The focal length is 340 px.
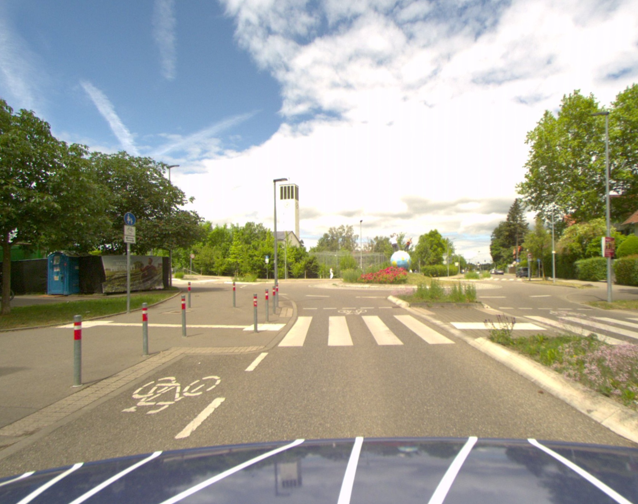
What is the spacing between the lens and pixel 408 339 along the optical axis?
7319 mm

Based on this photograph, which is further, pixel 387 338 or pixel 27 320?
pixel 27 320

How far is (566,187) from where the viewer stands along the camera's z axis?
37.8 m

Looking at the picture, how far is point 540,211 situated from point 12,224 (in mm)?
57175

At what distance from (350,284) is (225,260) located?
2972 centimetres

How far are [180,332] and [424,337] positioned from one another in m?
6.24

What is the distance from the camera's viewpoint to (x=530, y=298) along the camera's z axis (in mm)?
16302

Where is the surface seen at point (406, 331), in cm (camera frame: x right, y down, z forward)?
(230, 202, 826)

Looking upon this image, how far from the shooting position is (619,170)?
111 feet

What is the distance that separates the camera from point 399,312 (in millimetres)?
11716

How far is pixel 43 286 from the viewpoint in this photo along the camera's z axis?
1933 centimetres

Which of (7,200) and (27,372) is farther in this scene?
(7,200)

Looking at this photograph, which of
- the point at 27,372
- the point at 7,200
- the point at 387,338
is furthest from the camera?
the point at 7,200

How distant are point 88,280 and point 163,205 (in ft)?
16.9

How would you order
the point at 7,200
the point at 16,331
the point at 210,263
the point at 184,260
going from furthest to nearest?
the point at 184,260 → the point at 210,263 → the point at 7,200 → the point at 16,331

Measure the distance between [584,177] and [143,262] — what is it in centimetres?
4391

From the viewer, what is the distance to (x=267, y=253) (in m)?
47.5

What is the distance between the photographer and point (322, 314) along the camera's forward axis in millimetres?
11893

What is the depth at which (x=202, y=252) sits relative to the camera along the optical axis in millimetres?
49897

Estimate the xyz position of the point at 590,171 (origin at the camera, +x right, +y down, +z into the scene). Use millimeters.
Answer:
(31515, -9306, 35644)

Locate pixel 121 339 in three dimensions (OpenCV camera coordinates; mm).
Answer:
(-4493, 2067, 8406)

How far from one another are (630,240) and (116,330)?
110 ft

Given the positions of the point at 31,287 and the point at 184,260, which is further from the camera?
the point at 184,260
